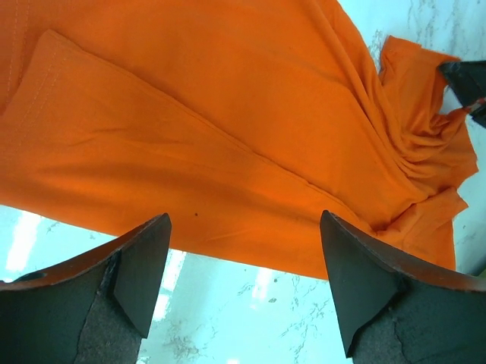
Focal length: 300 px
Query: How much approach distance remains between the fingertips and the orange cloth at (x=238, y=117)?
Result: 0.150 metres from the fingertips.
